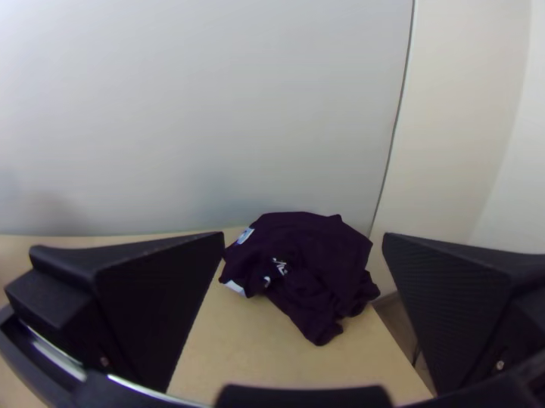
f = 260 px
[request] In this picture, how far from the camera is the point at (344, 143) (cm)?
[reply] 68.0 centimeters.
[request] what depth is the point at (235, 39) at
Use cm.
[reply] 46.4 centimeters.
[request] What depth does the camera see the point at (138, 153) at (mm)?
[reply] 543 millimeters.
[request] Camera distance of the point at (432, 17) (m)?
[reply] 0.488 meters.
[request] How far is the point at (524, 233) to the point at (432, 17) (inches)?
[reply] 46.9 inches.
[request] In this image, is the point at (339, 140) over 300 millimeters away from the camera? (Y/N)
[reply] Y.
